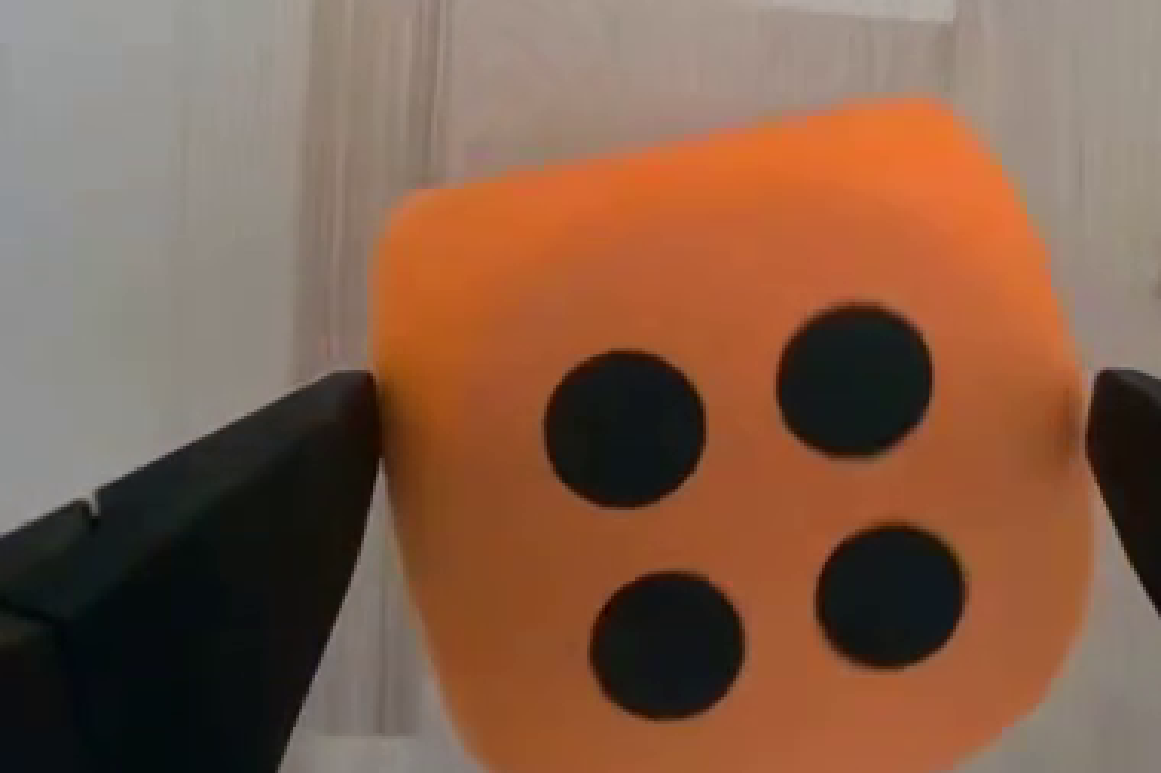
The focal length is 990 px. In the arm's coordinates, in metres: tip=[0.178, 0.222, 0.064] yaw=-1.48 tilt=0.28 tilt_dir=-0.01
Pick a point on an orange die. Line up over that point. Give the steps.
Orange die: pixel (722, 462)
Spot straight below the gripper: (752, 421)
Gap right in the picture ≈ -0.003 m
Gap up in the picture ≈ -0.004 m
Picture right, in the arm's axes = (cos(yaw), sin(yaw)) = (cos(-1.48), sin(-1.48)) = (0.091, -0.996)
Picture up, in the arm's axes = (-sin(yaw), cos(yaw)) = (0.996, 0.091)
Move = gap right · picture right + gap up · picture up = -0.003 · (0.091, -0.996) + (-0.004) · (0.996, 0.091) = (-0.004, 0.003) m
New position = tip + move = (0.178, 0.222) + (-0.004, 0.003) = (0.174, 0.225) m
Distance to move = √((-0.004)² + 0.003²) = 0.005 m
Already lined up (within 0.02 m)? 0.005 < 0.02, so yes
